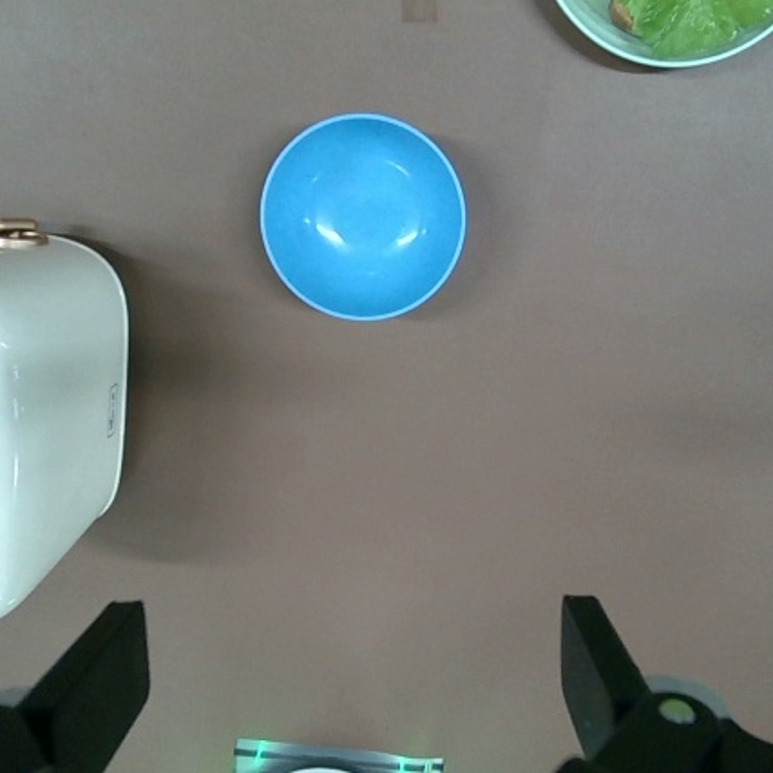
- the bright blue bowl located at (362,207) from gripper fingertips (centimeters): 36.7
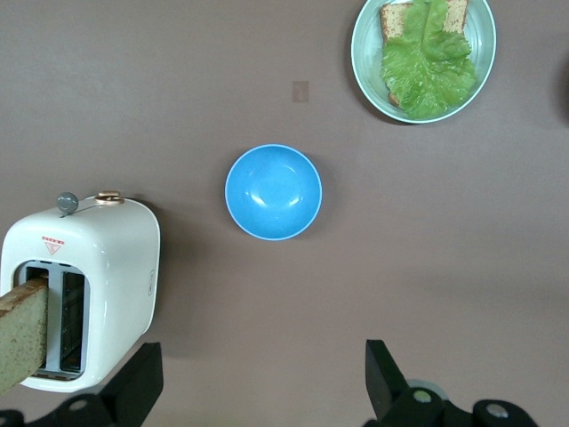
- the white toaster located at (98,253) from gripper fingertips (centimeters): 30.8
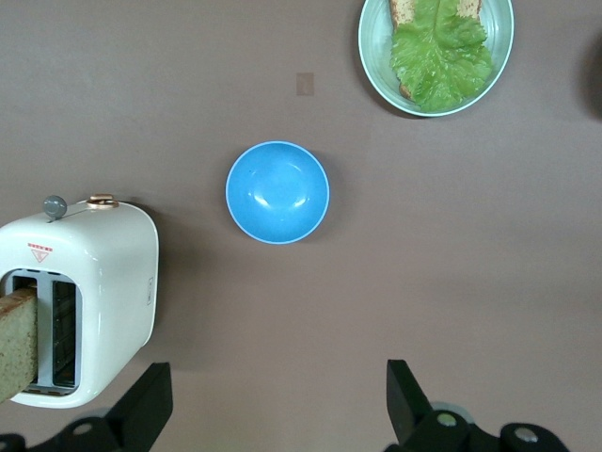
- the white toaster located at (88,258) from gripper fingertips (centimeters): 31.4
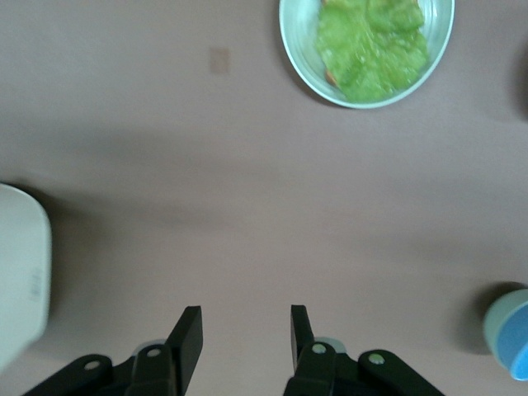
- the bowl located at (298,14) from gripper fingertips (centimeters): 34.3
